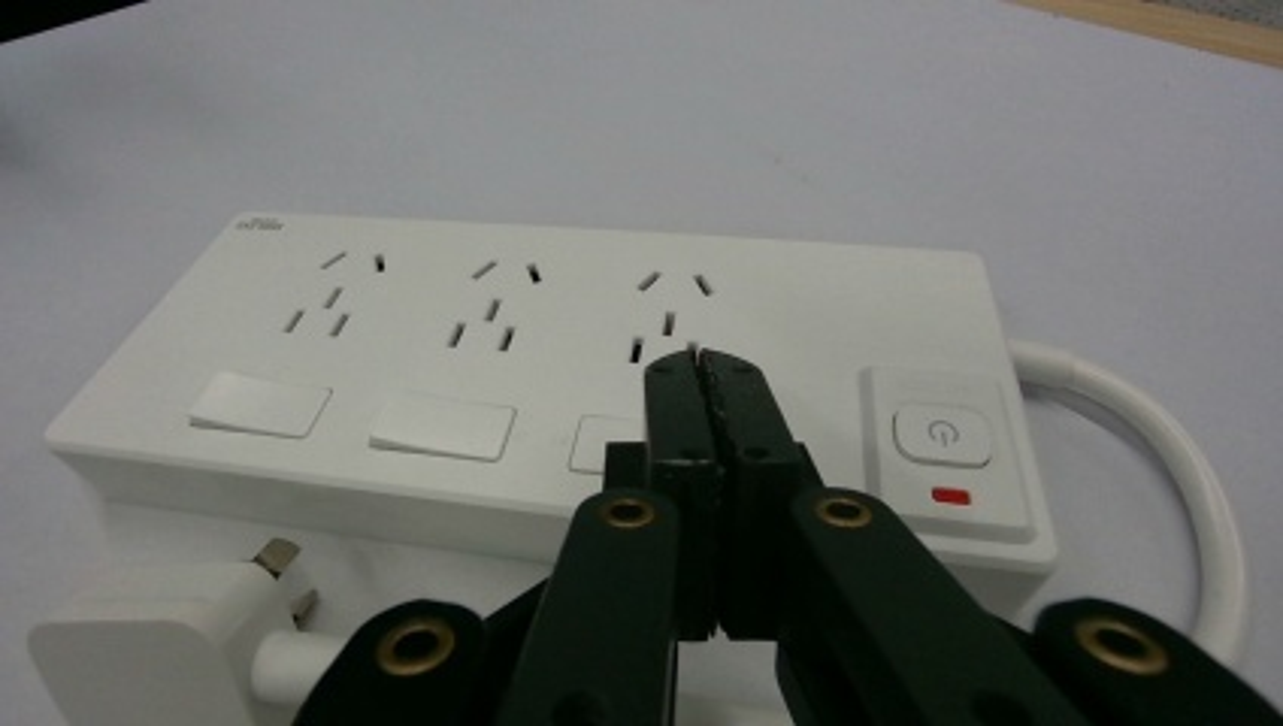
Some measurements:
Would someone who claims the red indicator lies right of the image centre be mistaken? no
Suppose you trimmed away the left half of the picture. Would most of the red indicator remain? yes
